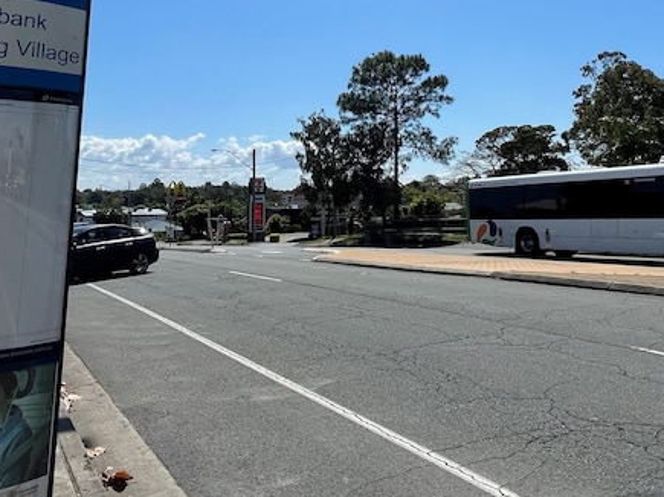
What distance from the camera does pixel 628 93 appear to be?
138 ft

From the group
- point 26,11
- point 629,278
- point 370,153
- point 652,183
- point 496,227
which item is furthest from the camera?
point 370,153

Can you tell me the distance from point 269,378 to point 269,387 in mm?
361

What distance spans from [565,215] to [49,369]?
21480 millimetres

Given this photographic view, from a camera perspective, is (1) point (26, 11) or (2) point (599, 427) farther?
(2) point (599, 427)

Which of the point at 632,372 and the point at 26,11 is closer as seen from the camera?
the point at 26,11

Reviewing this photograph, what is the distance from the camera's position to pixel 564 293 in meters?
13.1

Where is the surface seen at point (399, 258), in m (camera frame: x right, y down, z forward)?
(2.60, 0.28, 23.88)

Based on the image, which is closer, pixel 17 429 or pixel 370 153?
pixel 17 429

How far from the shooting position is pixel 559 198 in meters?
22.1

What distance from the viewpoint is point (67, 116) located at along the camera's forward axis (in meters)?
2.71

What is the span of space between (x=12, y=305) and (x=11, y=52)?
102 cm

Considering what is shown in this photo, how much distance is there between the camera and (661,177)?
730 inches

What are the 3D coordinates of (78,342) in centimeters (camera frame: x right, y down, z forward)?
(-387, 138, 1021)

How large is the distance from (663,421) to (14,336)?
5095 mm

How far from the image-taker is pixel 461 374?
7.15m

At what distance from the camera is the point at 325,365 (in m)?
7.91

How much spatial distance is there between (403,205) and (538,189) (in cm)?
3688

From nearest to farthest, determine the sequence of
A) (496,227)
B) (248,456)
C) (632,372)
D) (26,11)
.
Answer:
(26,11)
(248,456)
(632,372)
(496,227)

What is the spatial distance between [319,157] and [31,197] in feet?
150

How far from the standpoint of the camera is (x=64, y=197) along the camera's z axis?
9.08 ft

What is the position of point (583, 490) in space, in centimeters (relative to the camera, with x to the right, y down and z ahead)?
(169, 159, 432)

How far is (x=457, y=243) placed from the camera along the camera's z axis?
132 feet
